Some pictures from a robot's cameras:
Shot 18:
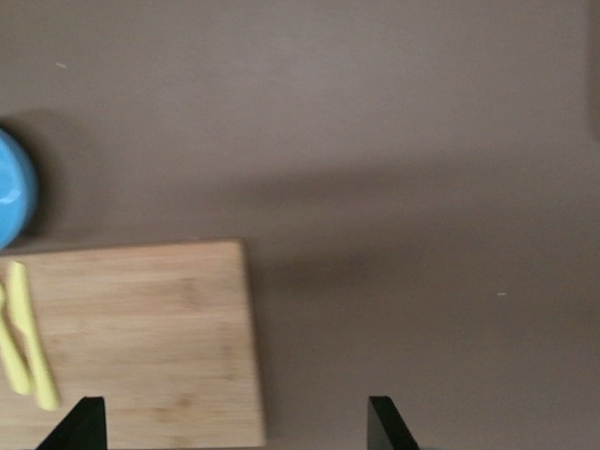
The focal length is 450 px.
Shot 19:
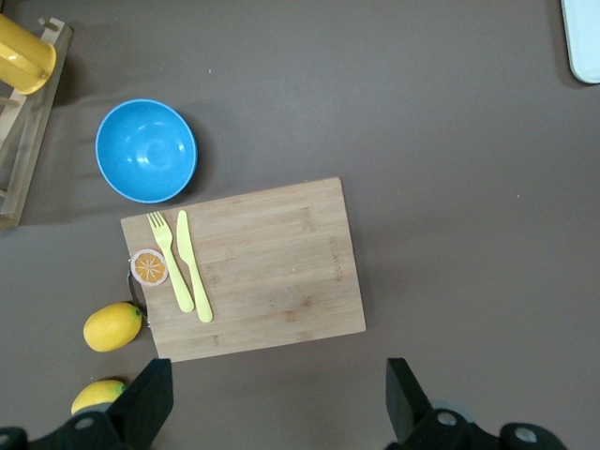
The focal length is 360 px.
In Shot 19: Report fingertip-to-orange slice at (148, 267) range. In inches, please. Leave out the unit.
17.2
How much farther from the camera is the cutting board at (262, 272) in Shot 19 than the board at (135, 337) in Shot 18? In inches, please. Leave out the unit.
2.9
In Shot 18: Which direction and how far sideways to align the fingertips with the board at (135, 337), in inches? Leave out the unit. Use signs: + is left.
5.0
